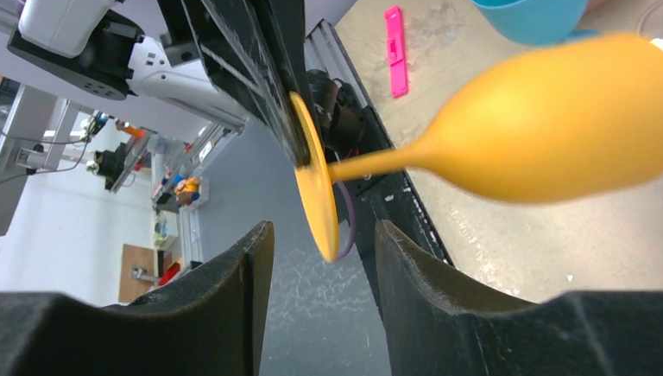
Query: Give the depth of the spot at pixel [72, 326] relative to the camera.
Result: Roughly 3.7 cm.
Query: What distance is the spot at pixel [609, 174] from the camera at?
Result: Roughly 15.2 cm.
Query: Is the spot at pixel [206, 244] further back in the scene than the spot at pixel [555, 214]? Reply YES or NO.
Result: YES.
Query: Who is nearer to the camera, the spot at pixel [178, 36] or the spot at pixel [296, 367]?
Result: The spot at pixel [178, 36].
